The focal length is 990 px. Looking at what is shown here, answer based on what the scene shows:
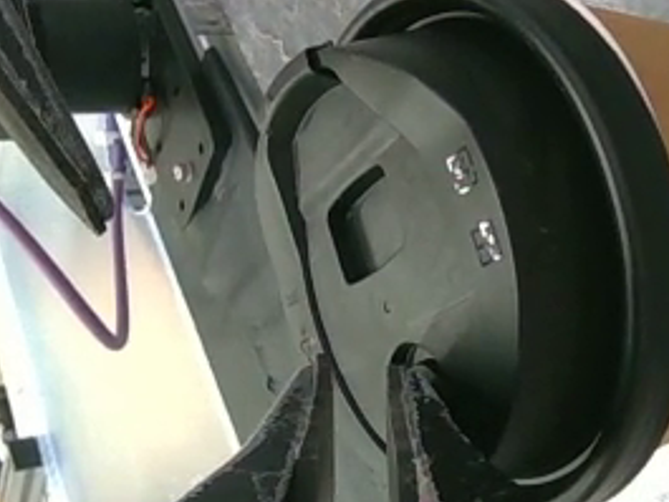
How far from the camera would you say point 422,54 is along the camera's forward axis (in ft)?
0.444

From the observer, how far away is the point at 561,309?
12.2cm

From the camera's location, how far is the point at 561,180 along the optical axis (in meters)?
0.123

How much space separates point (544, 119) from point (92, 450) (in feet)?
2.151

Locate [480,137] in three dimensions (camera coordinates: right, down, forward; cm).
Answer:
(1.8, -1.4, 12.3)

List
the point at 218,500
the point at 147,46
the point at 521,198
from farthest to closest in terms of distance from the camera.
the point at 147,46 → the point at 521,198 → the point at 218,500

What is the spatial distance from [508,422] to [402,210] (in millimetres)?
35

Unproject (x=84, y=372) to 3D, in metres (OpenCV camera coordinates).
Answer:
(-0.180, 0.088, 0.722)

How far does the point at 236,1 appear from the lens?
448 mm

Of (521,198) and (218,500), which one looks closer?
(218,500)

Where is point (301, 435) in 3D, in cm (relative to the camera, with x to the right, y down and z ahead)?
(-0.4, 2.1, 11.4)

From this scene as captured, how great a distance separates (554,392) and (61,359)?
0.699 metres

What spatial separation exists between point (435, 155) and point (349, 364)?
4.7cm

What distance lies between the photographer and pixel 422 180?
0.136 m

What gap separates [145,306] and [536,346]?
48.5cm

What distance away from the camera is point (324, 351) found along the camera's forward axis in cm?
17.1

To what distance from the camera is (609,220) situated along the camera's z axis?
0.405 ft

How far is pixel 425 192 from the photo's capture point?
13.6 cm

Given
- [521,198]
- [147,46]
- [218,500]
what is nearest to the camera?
[218,500]

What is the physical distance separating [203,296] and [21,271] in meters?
0.425

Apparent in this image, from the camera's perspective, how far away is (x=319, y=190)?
164 mm
